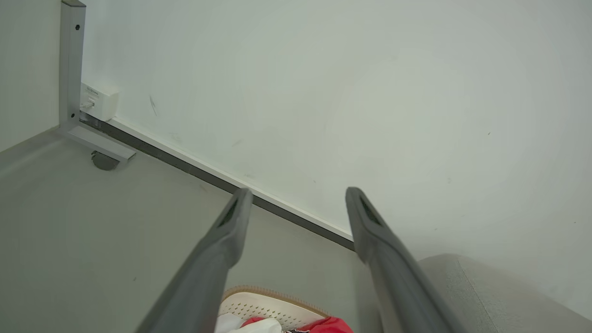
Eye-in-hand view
distance camera pixel (484,138)
Roughly is fine. Say it as you would aloud. Six hundred fifty-three millimetres.
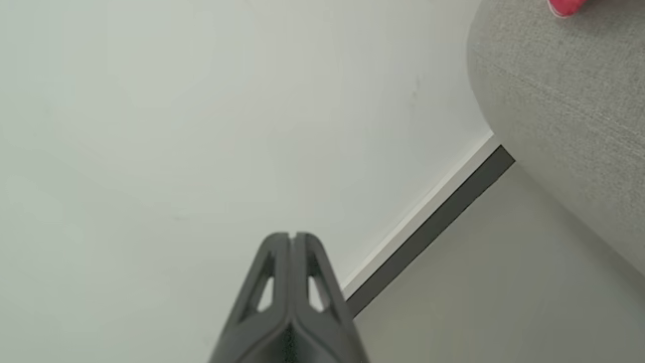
distance camera pixel (513,342)
Roughly is fine. Say it as you would aloud. Six hundred twelve millimetres.
